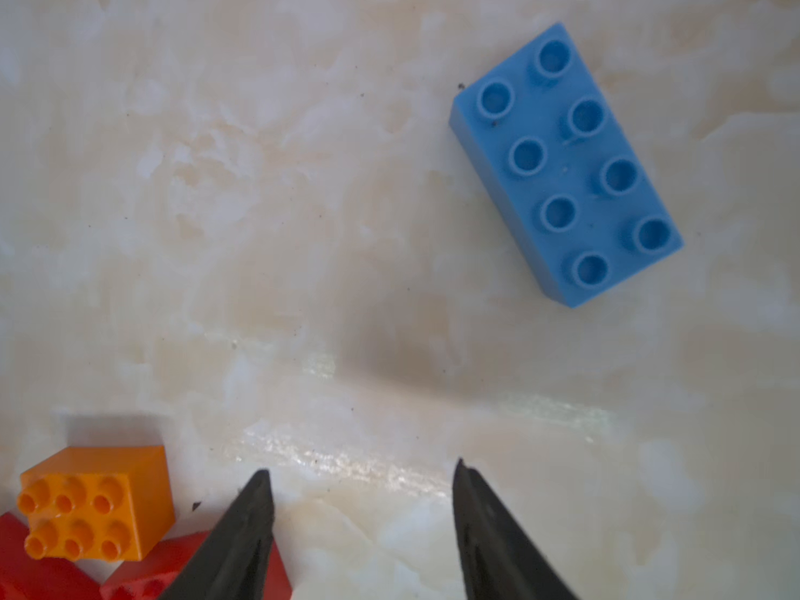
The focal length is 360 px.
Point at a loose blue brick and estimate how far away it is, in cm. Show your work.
Location: (567, 163)
Edge pixels: (500, 63), (622, 281)
Apparent span = sqrt((622 - 500)^2 + (281 - 63)^2) = 250 px
Actual span ≈ 6.4 cm
Distance from the camera = focal length * actual span / apparent span = 360 * 6.4 / 250 = 9.2 cm
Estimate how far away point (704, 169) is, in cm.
11.0
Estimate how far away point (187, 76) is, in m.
0.13
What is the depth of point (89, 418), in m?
0.15
